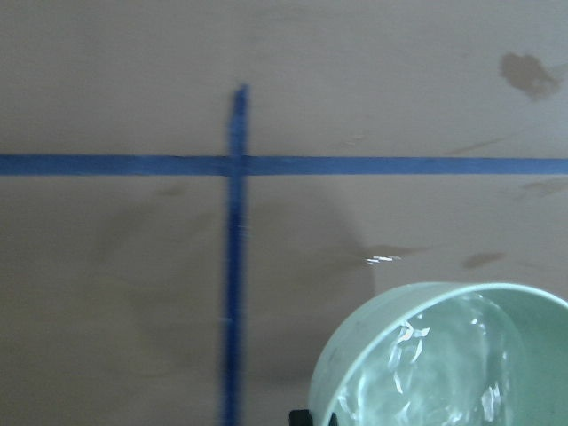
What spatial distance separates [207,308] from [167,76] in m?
0.111

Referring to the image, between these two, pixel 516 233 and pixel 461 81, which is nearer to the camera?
pixel 461 81

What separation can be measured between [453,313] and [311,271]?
0.235 feet

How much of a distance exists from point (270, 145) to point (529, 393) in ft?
0.543

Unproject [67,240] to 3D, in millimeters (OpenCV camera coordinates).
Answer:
(-97, 11, 183)

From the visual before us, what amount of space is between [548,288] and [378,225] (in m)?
0.134

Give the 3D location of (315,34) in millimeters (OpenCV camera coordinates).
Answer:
(16, -91, 207)

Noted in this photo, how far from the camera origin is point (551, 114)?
0.834 feet

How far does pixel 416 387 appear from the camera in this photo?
0.186 meters

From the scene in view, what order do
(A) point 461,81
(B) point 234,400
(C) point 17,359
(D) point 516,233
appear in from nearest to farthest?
(C) point 17,359 → (B) point 234,400 → (A) point 461,81 → (D) point 516,233

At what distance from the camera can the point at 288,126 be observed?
0.679ft

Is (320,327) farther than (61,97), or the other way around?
(320,327)

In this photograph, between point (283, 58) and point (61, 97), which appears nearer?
point (61, 97)

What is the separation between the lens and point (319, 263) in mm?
219

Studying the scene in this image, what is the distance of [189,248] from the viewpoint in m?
0.199

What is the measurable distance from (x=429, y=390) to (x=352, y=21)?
0.601 feet

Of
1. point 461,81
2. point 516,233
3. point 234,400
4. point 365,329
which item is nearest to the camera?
point 365,329

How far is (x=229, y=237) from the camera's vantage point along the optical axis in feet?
0.668

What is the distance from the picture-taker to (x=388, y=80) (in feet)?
0.722

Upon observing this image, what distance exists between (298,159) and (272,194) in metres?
0.023

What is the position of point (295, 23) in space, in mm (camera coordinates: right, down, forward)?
(5, -94, 203)

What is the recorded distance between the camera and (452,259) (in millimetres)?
243

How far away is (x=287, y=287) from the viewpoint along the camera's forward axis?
0.705 ft
